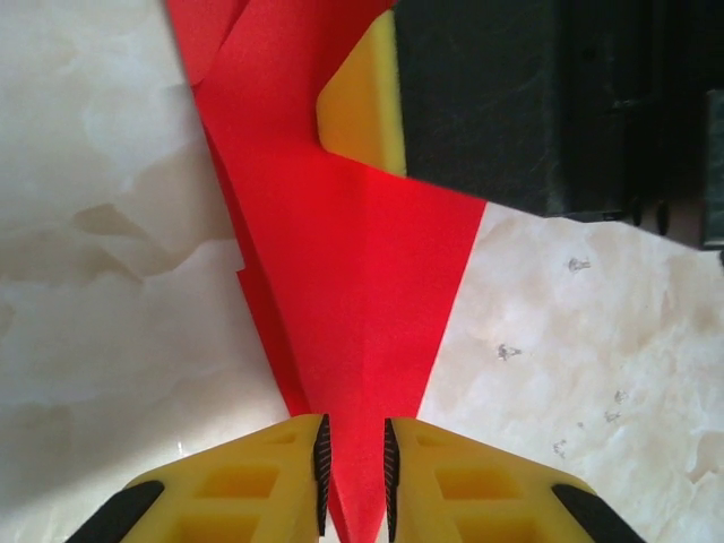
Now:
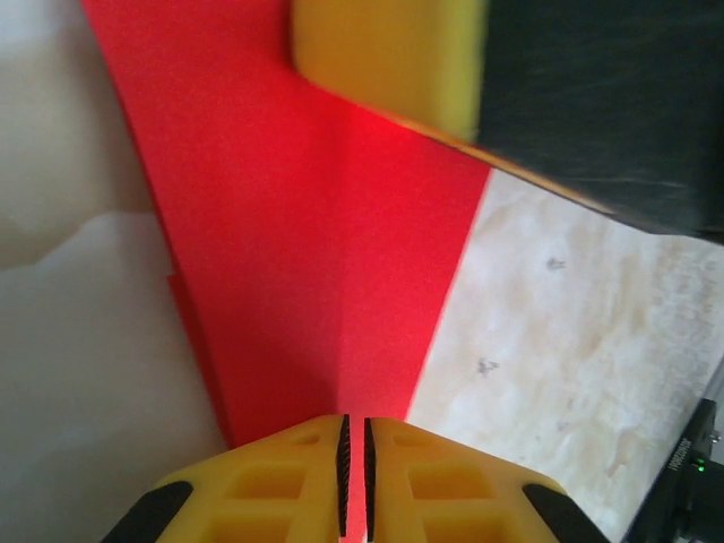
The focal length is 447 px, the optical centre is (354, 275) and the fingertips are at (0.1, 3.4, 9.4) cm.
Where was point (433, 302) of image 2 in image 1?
[445, 296]
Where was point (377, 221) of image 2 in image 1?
[392, 240]
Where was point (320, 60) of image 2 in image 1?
[332, 139]
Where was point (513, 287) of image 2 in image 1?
[529, 285]
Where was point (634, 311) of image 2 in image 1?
[695, 310]
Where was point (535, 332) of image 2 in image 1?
[561, 324]
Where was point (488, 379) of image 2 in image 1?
[510, 363]
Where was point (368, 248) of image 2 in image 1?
[385, 259]
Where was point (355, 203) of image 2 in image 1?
[373, 228]
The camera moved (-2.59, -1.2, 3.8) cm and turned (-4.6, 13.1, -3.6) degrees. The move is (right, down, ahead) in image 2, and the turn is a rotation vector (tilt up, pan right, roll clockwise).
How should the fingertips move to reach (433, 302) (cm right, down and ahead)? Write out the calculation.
Match in image 1: (445, 296)
Lens distortion: small
Corrected for the turn = (445, 296) rotated by (4.6, -13.1, 3.6) degrees = (341, 262)
Shift in x = 341 - 433 = -92 px
Pixels from centre = 341 - 354 = -13 px
Depth = (focal length · move right - pixels from centre · move ahead) / shift = (447 · (-2.59) - (-13) · 3.8) / (-92) = (-1157.73 - (-49.4)) / (-92) = -1108.33 / (-92) = 12.0 cm
Right of the camera = (x - centre x) · depth / focal length = (433 - 354) · 12.0 / 447 = 2.1 cm
Down from the camera = (y - centre y) · depth / focal length = (302 - 275) · 12.0 / 447 = 0.7 cm
Offset = (right, down, depth) - fingertips = (2.1, 0.7, 12.0) - (0.1, 3.4, 9.4) = (2.0, -2.7, 2.6) cm
Between the fingers? no
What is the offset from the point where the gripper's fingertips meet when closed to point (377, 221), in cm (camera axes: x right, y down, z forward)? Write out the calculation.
Match in image 1: (392, 240)
Lens distortion: small
Corrected for the turn = (392, 240) rotated by (4.6, -13.1, 3.6) degrees = (292, 202)
Shift in x = 292 - 377 = -85 px
Pixels from centre = 292 - 354 = -62 px
Depth = (focal length · move right - pixels from centre · move ahead) / shift = (447 · (-2.59) - (-62) · 3.8) / (-85) = (-1157.73 - (-235.6)) / (-85) = -922.13 / (-85) = 10.8 cm
Right of the camera = (x - centre x) · depth / focal length = (377 - 354) · 10.8 / 447 = 0.6 cm
Down from the camera = (y - centre y) · depth / focal length = (221 - 275) · 10.8 / 447 = -1.3 cm
Offset = (right, down, depth) - fingertips = (0.6, -1.3, 10.8) - (0.1, 3.4, 9.4) = (0.5, -4.7, 1.4) cm
Between the fingers? no
